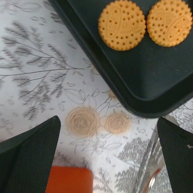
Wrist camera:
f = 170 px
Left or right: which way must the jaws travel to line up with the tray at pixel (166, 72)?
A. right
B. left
A.
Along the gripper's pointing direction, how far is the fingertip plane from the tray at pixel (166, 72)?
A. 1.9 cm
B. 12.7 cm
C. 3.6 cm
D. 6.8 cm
D.
